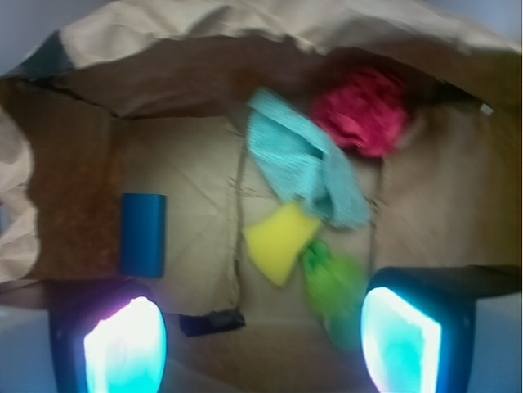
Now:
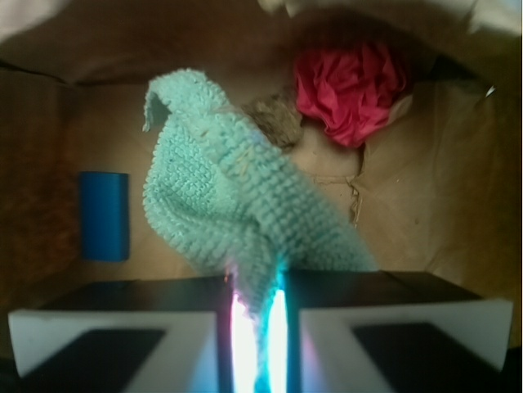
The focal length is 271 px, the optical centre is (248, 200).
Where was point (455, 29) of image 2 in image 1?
[448, 55]
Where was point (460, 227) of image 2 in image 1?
[474, 234]
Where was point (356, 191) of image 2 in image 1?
[376, 206]
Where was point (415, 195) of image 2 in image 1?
[429, 207]
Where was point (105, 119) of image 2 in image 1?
[146, 148]
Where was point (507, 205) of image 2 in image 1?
[514, 207]
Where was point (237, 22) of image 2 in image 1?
[264, 64]
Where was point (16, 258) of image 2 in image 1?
[64, 268]
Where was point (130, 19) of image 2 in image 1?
[179, 61]
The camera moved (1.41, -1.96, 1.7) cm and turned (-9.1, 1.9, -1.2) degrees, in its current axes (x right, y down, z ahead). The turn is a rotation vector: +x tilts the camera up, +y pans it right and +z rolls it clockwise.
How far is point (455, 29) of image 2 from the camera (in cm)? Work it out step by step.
Match in image 1: (448, 55)
Lens distortion: too large to triangulate
Depth by eye ≈ 9.3 cm
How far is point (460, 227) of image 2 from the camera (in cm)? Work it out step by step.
Match in image 1: (474, 234)
Lens distortion: too large to triangulate
Depth by eye ≈ 17.5 cm
